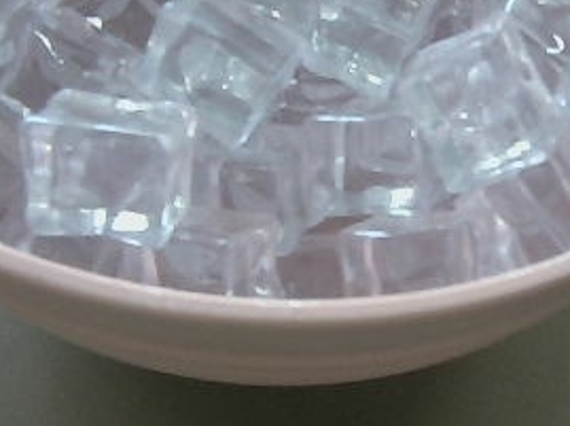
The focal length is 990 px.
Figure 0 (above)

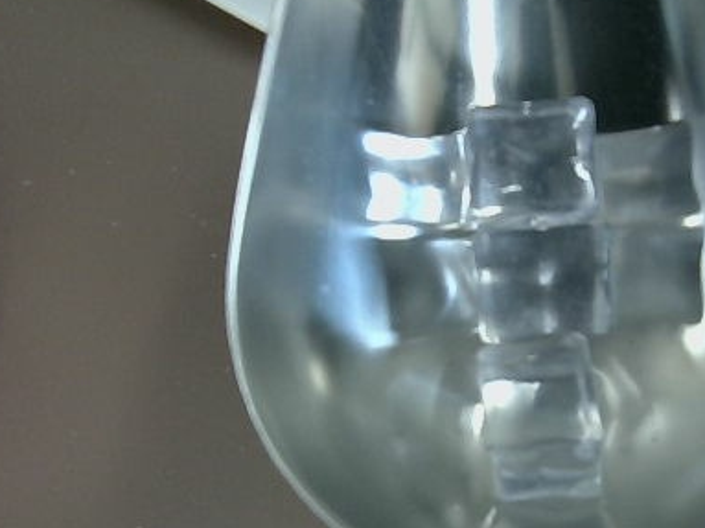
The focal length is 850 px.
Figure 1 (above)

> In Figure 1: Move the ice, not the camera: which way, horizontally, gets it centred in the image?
Left.
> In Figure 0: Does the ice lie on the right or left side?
Left.
